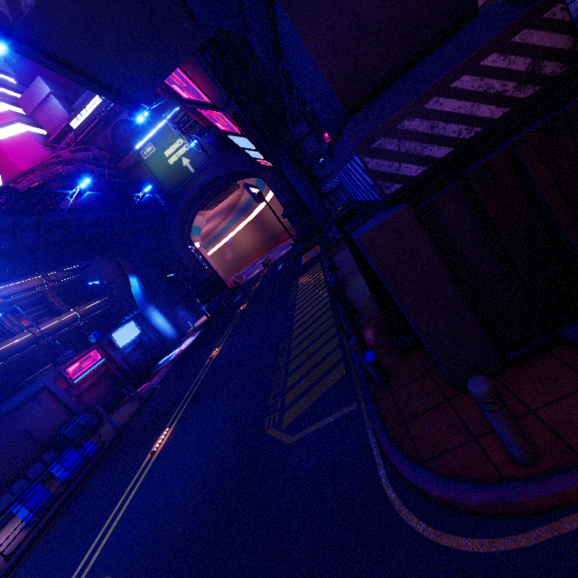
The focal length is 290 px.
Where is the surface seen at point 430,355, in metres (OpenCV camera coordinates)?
(2.45, 1.15, 5.00)

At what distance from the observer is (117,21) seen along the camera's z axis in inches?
179

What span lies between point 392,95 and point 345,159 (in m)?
1.09

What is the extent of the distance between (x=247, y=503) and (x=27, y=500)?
11161 mm

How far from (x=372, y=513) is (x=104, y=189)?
117 feet

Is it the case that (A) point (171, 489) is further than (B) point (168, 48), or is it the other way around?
(A) point (171, 489)

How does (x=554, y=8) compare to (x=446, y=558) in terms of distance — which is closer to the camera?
(x=446, y=558)

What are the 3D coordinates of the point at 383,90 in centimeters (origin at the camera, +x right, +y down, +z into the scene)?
(128, -269, 393)

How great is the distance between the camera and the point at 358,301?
920cm

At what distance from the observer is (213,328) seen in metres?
23.9

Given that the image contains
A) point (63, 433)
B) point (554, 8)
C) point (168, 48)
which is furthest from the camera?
point (63, 433)

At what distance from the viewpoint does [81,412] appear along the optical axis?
64.1ft

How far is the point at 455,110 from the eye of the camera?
3.62 m

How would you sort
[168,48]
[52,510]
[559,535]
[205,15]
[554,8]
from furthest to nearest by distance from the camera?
[52,510] > [168,48] > [205,15] > [554,8] > [559,535]

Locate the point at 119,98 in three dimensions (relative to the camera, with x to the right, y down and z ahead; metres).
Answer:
(-3.47, -3.90, 5.93)

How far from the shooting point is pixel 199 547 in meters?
5.07

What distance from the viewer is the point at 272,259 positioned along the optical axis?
1668 inches

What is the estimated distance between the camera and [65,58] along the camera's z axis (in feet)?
14.8

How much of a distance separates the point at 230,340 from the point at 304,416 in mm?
10965

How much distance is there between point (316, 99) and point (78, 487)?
16.0 m

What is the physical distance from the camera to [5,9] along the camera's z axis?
11.7 feet

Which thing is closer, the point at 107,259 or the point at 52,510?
the point at 52,510

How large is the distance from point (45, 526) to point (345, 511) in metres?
12.6
